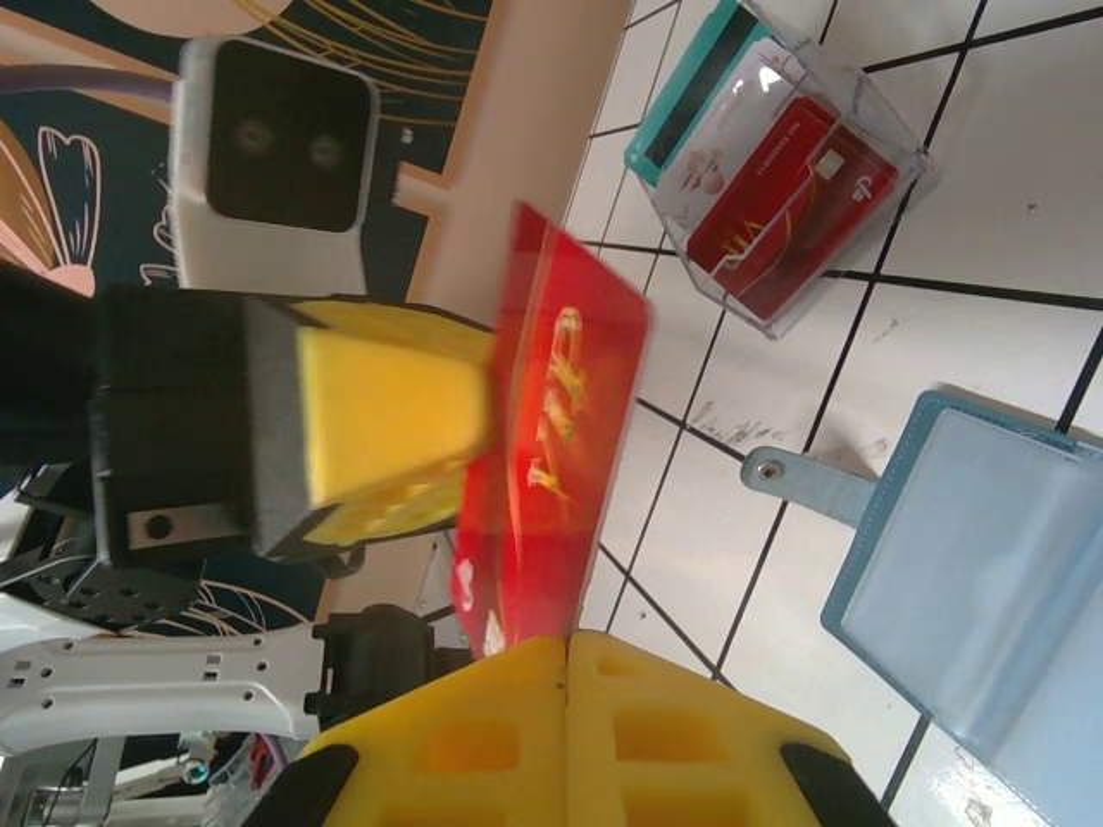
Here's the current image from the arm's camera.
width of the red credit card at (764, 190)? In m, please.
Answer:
Maybe 0.033 m.
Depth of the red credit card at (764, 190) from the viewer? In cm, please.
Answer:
I'd estimate 31.2 cm.
